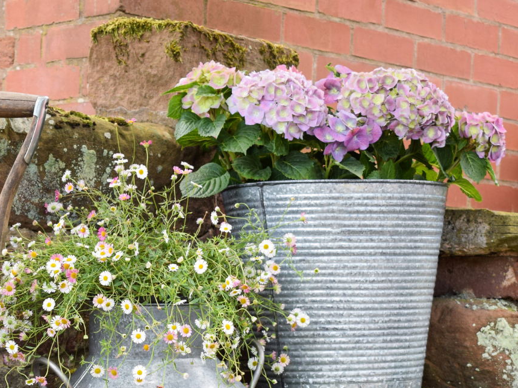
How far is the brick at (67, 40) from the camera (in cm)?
408.8
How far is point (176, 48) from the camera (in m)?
3.722
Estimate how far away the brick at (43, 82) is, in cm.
414.5
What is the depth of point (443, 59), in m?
4.463
